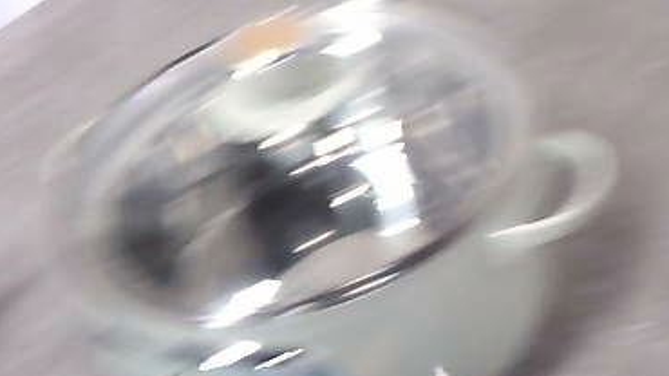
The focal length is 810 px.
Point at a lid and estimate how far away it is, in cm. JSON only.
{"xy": [297, 159], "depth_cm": 51.1}
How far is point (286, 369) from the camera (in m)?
0.345
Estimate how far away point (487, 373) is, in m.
0.406
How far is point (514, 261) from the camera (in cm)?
37.9
